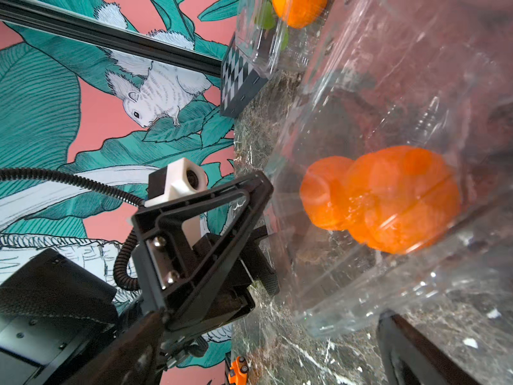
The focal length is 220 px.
Query: How far away does the orange at <303, 12> sit from the point where this was shot?
Result: 217 mm
Query: To line the tool tip up with the container at <452, 79>, do you move up or down in the image?
Result: Up
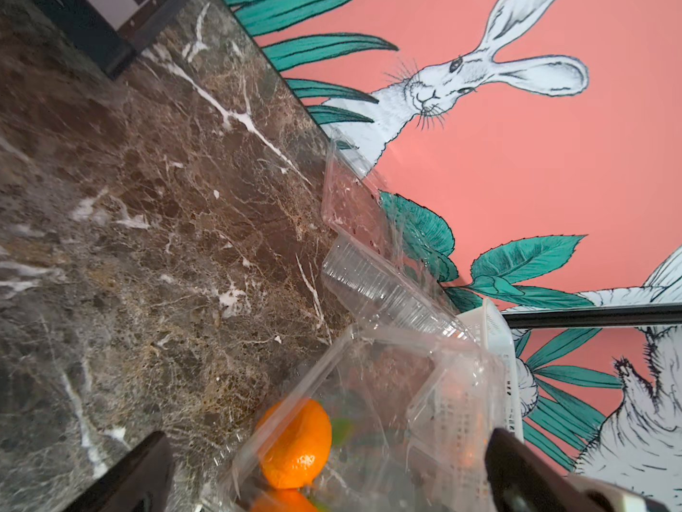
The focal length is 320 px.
Query: How far away does the orange at <294, 458> sit from the point where this was shot?
Result: 234 mm
Query: To line the tool tip up with the orange at <294, 458>, do you move up or down in the image?
Result: Down
